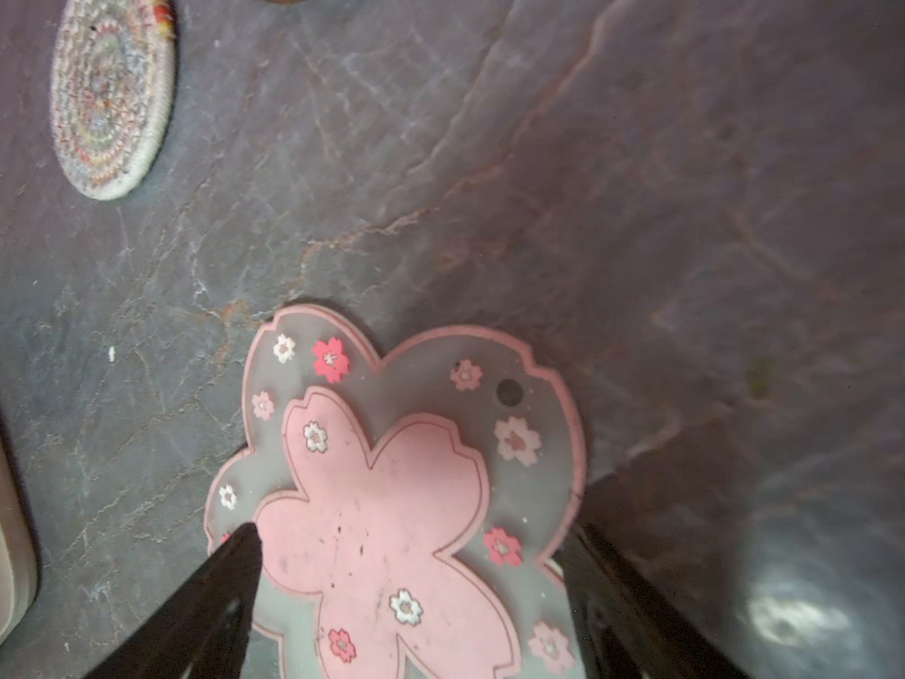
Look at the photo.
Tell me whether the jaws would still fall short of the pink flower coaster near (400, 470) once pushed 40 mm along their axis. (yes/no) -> No.
